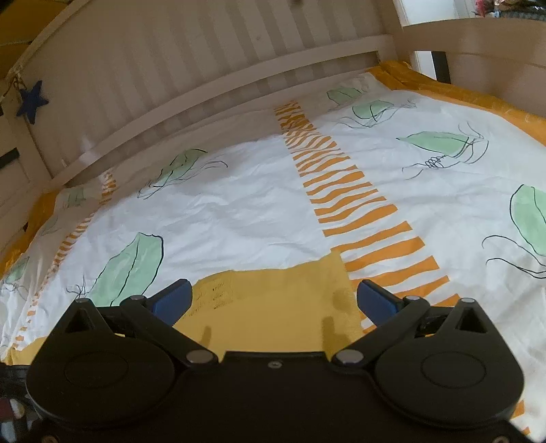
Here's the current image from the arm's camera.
From the camera's viewpoint, the farther of the leaf-print bedsheet at pixel 239,211 and the slatted wooden bed rail at pixel 205,68 is the slatted wooden bed rail.
From the camera's viewpoint, the farther of the surface at 290,225 and the surface at 116,45 is the surface at 116,45.
From the camera's viewpoint, the farther of the surface at 211,80 and the surface at 326,136 is the surface at 211,80.
From the camera's viewpoint, the farther of the surface at 264,207 and the surface at 284,150 is the surface at 284,150.
The surface at 326,380 lies at roughly 2 inches from the camera.
Going straight from the leaf-print bedsheet at pixel 239,211 to the slatted wooden bed rail at pixel 205,68 covers 30 inches.
